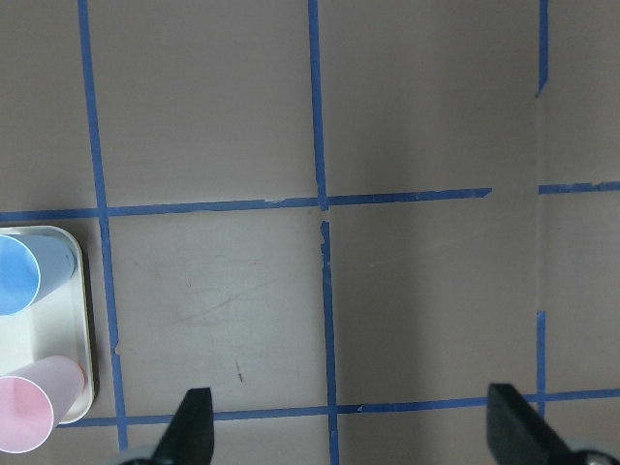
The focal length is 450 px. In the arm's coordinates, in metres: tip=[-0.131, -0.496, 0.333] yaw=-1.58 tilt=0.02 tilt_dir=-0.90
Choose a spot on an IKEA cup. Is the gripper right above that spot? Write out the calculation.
IKEA cup: at (37, 263)
Going straight down, the gripper lands at: (320, 256)
Gap right in the picture ~ -0.261 m
Gap up in the picture ~ 0.010 m
Picture right, in the arm's axes = (cos(yaw), sin(yaw)) = (cos(-1.58), sin(-1.58)) = (-0.009, -1.000)
Picture up, in the arm's axes = (-sin(yaw), cos(yaw)) = (1.000, -0.009)
Move = gap right * picture right + gap up * picture up = -0.261 * (-0.009, -1.000) + 0.010 * (1.000, -0.009) = (0.012, 0.261) m
New position = tip + move = (-0.131, -0.496) + (0.012, 0.261) = (-0.119, -0.235) m
Distance to move = sqrt(0.012**2 + 0.261**2) = 0.261 m
Lined up (within 0.02 m)? 0.261 >= 0.02, so no
